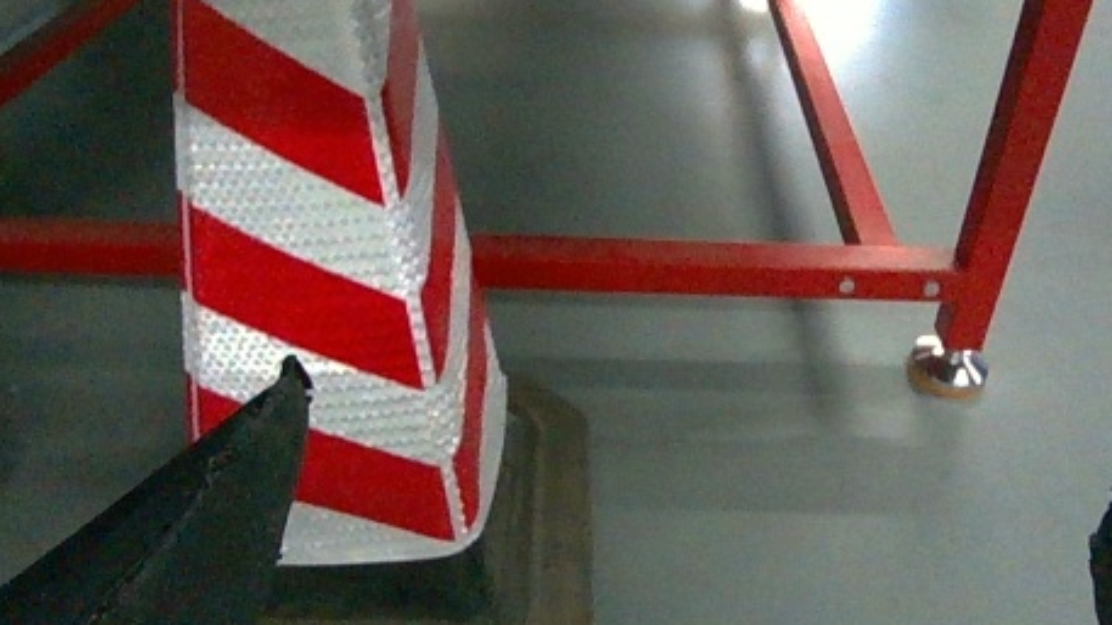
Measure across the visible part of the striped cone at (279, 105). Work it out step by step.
Real size ≈ 16.1 cm
Edge pixels: (177, 114), (432, 93)
Apparent size = √((432 − 177)² + (114 − 93)²) = 256 px
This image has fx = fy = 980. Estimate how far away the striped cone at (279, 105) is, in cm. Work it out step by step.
Distance = focal length × real size / apparent size = 980 × 16.1 / 256 = 61.6 cm
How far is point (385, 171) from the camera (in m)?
0.56
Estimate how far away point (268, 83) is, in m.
0.53
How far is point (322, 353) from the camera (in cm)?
60.0
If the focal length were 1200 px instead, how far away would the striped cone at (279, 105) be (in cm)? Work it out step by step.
Distance = focal length × real size / apparent size = 1200 × 16.1 / 256 = 75.5 cm
